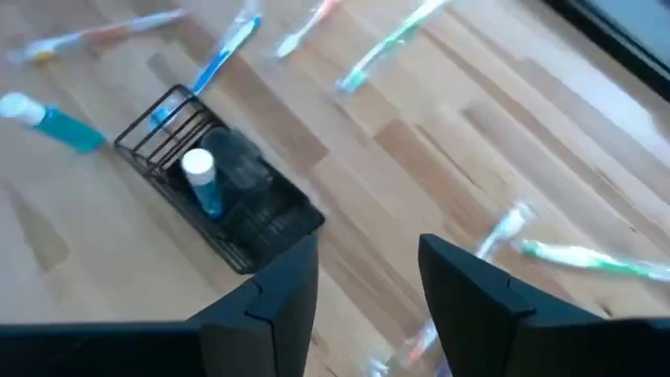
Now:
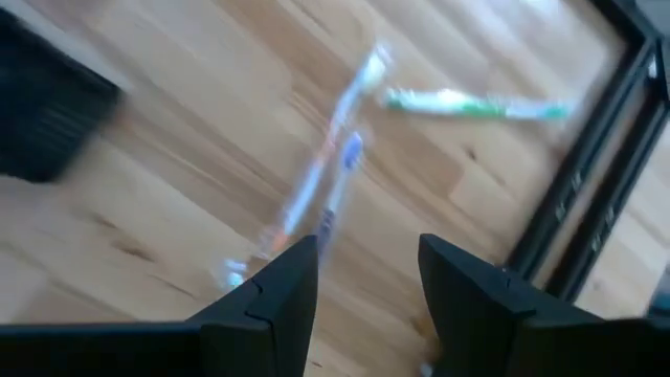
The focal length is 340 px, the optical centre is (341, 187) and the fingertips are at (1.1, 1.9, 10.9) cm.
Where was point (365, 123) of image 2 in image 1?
[501, 264]
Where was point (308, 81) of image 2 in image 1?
[458, 226]
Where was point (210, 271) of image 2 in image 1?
[360, 366]
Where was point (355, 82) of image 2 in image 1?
[495, 230]
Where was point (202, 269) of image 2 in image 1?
[355, 363]
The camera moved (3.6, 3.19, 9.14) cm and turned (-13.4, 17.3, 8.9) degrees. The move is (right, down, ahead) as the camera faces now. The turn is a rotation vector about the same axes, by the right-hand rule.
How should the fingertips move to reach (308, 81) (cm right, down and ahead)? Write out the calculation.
In image 1: (458, 226)
Lens distortion: small
Corrected for the turn = (458, 226) rotated by (13.4, -17.3, -8.9) degrees = (350, 136)
Disparity in y = 136 - 81 = 55 px
Pixels from centre = 136 - 187 = -51 px
Depth = (focal length × move down - pixels from centre × move ahead) / disparity = (340 × 3.19 - (-51) × 9.14) / 55 = (1084.6 - (-466.14)) / 55 = 1550.74 / 55 = 28.2 cm
Right of the camera = (x - centre x) × depth / focal length = (308 - 341) × 28.2 / 340 = -2.7 cm
Down from the camera = (y - centre y) × depth / focal length = (81 - 187) × 28.2 / 340 = -8.8 cm
Offset = (right, down, depth) - fingertips = (-2.7, -8.8, 28.2) - (1.1, 1.9, 10.9) = (-3.8, -10.7, 17.3) cm
Would the fingertips close on that exact spot? no
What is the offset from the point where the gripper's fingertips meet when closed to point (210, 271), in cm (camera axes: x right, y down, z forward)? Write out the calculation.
In image 1: (360, 366)
Lens distortion: small
Corrected for the turn = (360, 366) rotated by (13.4, -17.3, -8.9) degrees = (279, 279)
Disparity in x = 279 - 210 = 69 px
Pixels from centre = 279 - 341 = -62 px
Depth = (focal length × move right - pixels from centre × move ahead) / disparity = (340 × 3.6 - (-62) × 9.14) / 69 = (1224 - (-566.68)) / 69 = 1790.68 / 69 = 26.0 cm
Right of the camera = (x - centre x) × depth / focal length = (210 - 341) × 26.0 / 340 = -10.0 cm
Down from the camera = (y - centre y) × depth / focal length = (271 - 187) × 26.0 / 340 = 6.4 cm
Offset = (right, down, depth) - fingertips = (-10.0, 6.4, 26.0) - (1.1, 1.9, 10.9) = (-11.1, 4.5, 15.1) cm
Would the fingertips close on that exact spot? no
